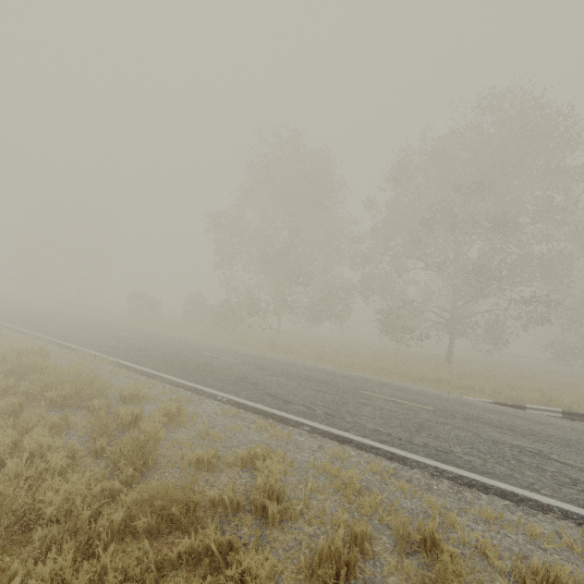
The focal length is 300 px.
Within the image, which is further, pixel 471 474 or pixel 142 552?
pixel 471 474

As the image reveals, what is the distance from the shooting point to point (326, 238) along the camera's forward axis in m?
28.2

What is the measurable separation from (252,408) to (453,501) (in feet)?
14.8

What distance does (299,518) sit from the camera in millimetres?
3776

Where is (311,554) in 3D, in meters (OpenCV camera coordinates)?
(0.22, 2.94, 3.30)

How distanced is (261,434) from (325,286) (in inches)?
968

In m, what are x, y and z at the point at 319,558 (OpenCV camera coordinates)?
(0.28, 2.75, 3.04)

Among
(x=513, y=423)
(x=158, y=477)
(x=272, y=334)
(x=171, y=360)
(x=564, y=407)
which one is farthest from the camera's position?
(x=272, y=334)

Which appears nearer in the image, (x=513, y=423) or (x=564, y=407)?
(x=513, y=423)

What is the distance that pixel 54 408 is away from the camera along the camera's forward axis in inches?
246

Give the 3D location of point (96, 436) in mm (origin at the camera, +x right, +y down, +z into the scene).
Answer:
(-3534, 2619, 5327)

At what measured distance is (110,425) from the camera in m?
5.26

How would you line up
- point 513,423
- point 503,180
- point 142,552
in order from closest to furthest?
point 142,552, point 513,423, point 503,180

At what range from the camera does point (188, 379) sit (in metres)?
9.16

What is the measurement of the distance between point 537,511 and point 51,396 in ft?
30.2

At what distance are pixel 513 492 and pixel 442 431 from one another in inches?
85.6

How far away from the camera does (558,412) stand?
34.0 ft

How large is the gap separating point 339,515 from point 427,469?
2.52 meters

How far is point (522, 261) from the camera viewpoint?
65.5ft

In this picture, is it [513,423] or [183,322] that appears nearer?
[513,423]

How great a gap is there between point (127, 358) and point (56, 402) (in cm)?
456
